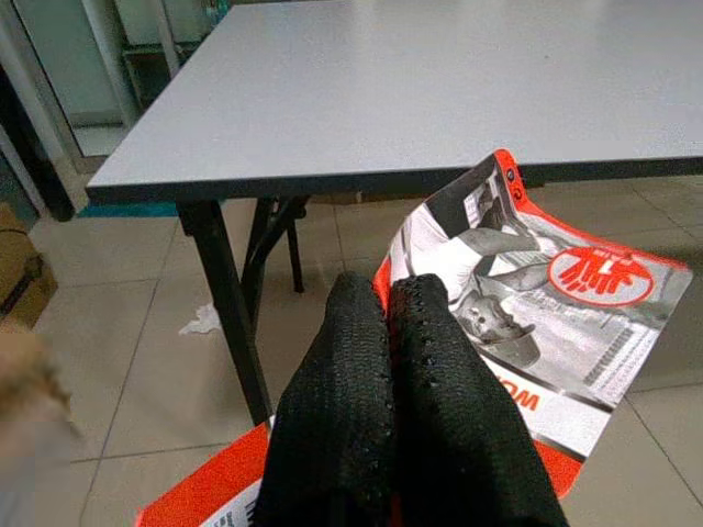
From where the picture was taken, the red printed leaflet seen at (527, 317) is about 122 mm away.
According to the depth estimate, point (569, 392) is 106 mm from the camera.
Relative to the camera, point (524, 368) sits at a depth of 112 mm.
